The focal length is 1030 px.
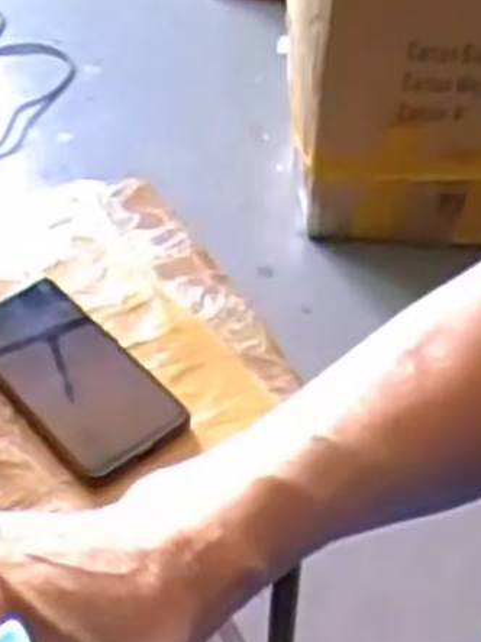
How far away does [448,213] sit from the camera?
1441mm

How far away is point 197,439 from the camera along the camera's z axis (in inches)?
25.75

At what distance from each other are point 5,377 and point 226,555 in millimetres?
404

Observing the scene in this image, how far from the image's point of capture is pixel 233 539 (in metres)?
0.30

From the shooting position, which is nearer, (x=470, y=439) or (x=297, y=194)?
(x=470, y=439)

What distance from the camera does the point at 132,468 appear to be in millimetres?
633

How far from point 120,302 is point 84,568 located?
46.2cm

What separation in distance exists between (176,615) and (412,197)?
3.878ft

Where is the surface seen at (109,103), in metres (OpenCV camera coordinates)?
(-0.223, -0.370, 1.741)

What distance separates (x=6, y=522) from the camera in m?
0.29

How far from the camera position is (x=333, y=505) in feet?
1.06

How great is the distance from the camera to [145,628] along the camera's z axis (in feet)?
0.92

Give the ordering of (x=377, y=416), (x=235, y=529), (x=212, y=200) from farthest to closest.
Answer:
(x=212, y=200), (x=377, y=416), (x=235, y=529)

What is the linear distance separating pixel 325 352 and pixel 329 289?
0.315 feet

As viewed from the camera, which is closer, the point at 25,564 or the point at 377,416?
the point at 25,564

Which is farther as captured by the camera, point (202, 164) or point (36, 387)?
point (202, 164)

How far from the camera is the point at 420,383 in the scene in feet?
1.16

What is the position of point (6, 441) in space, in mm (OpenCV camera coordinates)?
(-150, 77, 656)

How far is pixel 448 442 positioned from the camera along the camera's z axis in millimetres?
356

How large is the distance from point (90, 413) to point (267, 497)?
0.36 meters

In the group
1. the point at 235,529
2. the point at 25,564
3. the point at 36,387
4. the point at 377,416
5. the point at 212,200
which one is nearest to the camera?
the point at 25,564

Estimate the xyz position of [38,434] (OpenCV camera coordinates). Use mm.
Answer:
(-128, 72, 651)

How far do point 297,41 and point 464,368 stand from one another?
1.10m
